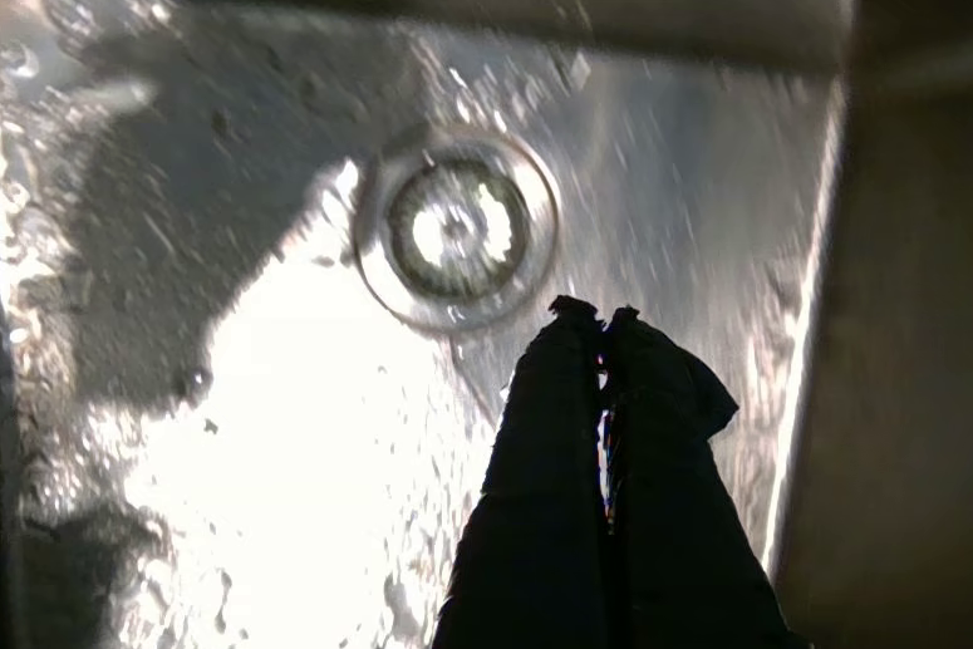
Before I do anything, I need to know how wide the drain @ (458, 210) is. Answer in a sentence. Edge to edge, the drain @ (458, 210) spans 11.4 cm.
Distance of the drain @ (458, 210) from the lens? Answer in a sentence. In this image, the depth of the drain @ (458, 210) is roughly 46.9 cm.
